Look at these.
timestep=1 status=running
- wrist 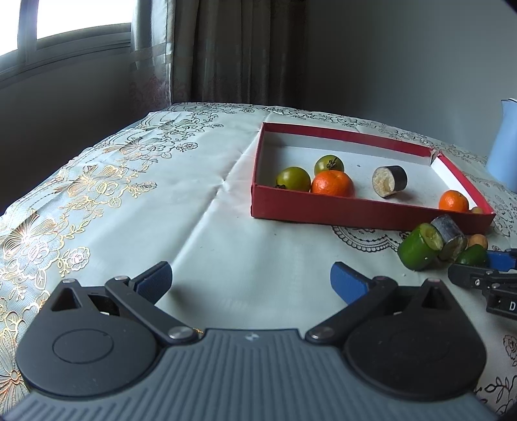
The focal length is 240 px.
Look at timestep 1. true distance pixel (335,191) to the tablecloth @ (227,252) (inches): 4.3
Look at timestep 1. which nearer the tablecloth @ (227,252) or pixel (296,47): tablecloth @ (227,252)
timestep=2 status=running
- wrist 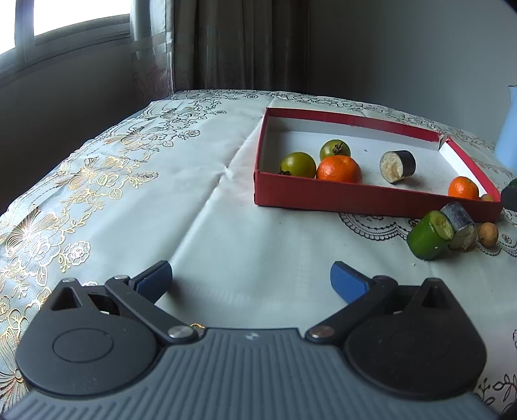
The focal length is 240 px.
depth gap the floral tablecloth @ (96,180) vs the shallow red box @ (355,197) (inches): 2.2
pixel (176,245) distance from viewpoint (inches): 6.8
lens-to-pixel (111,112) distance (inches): 25.0
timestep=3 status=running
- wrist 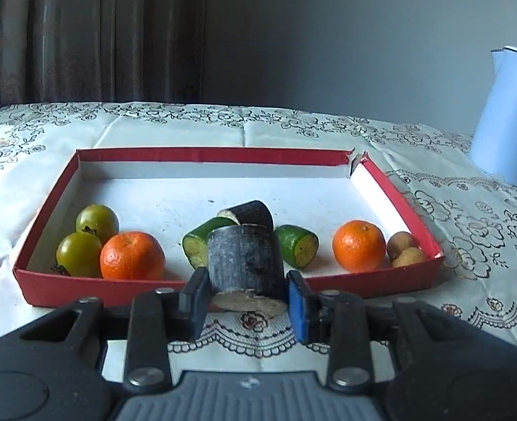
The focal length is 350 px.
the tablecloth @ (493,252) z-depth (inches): 12.3
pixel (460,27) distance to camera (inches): 33.3
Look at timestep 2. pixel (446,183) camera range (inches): 9.7
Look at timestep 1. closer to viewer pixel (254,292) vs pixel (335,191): pixel (254,292)
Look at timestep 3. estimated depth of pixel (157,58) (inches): 42.0
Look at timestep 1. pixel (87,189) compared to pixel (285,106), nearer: pixel (87,189)
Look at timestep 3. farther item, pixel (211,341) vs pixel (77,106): pixel (77,106)
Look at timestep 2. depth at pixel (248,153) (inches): 11.4
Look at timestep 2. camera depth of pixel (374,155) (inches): 11.4
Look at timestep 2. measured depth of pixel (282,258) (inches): 6.5
